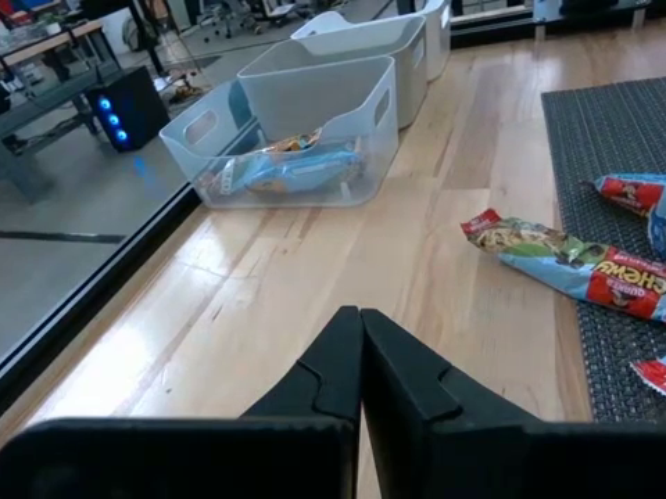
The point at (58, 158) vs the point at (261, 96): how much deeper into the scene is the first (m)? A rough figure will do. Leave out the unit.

3.0

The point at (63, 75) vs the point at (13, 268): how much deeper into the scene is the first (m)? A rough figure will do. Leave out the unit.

0.7

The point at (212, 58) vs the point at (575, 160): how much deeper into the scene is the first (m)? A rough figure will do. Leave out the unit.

3.3

